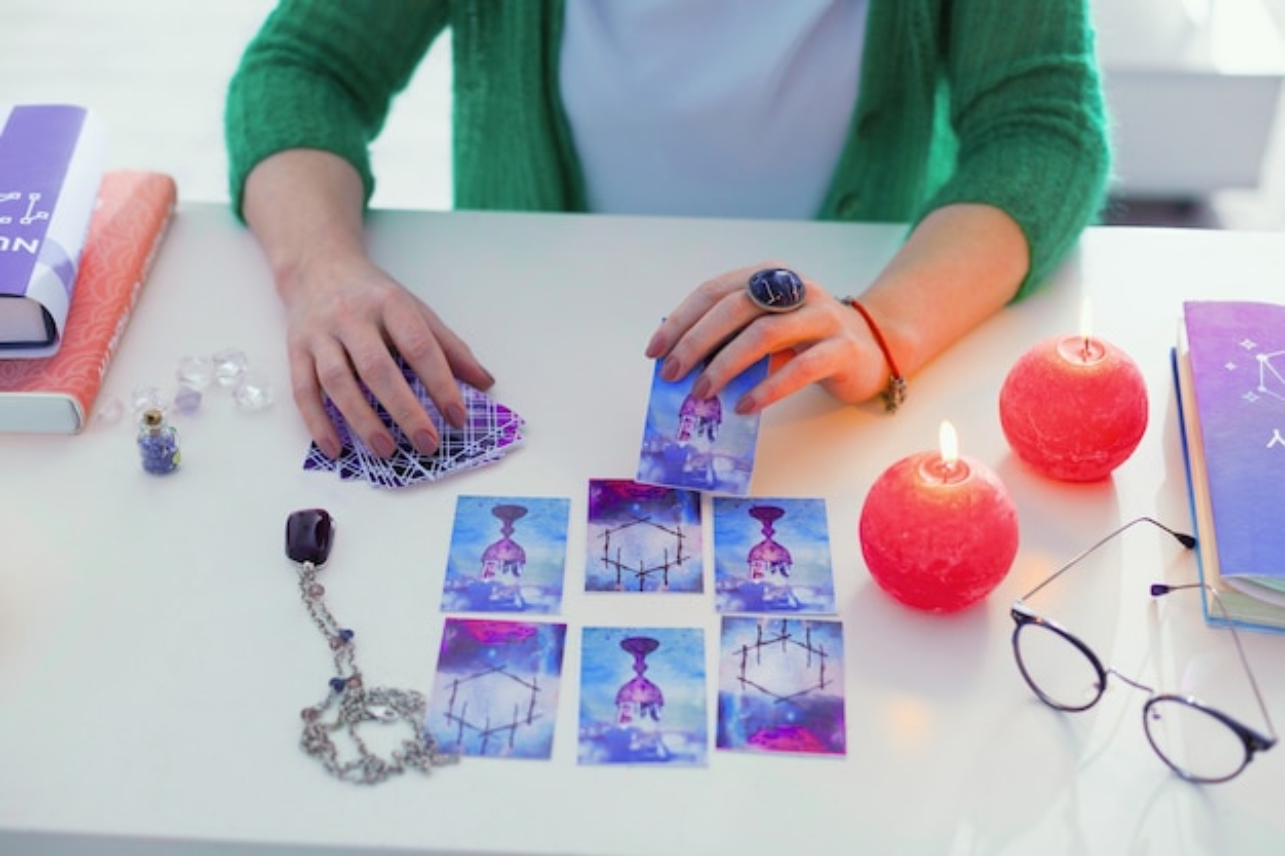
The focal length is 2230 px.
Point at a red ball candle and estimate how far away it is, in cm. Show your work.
Pixel: (939, 530)
Opposite edges: (937, 610), (943, 423)
Apparent span = √((943 - 937)² + (610 - 423)²) = 187 px
True span ≈ 9.7 cm
Depth = focal length × true span / apparent span = 2230 × 9.7 / 187 = 115.7 cm
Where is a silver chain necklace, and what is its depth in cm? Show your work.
Pixel: (349, 680)
Opposite edges: (292, 514), (386, 776)
Apparent span = √((386 - 292)² + (776 - 514)²) = 278 px
True span ≈ 14.2 cm
Depth = focal length × true span / apparent span = 2230 × 14.2 / 278 = 113.9 cm
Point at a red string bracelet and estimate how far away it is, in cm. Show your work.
Pixel: (887, 356)
Opposite edges: (854, 298), (900, 405)
Apparent span = √((900 - 854)² + (405 - 298)²) = 116 px
True span ≈ 6.9 cm
Depth = focal length × true span / apparent span = 2230 × 6.9 / 116 = 132.6 cm
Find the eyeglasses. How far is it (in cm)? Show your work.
Pixel: (1160, 713)
Opposite edges: (1013, 604), (1253, 758)
Apparent span = √((1253 - 1013)² + (758 - 604)²) = 285 px
True span ≈ 14.4 cm
Depth = focal length × true span / apparent span = 2230 × 14.4 / 285 = 112.7 cm
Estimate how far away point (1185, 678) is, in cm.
115.1
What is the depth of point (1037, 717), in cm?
113.0
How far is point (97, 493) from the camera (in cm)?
125.8
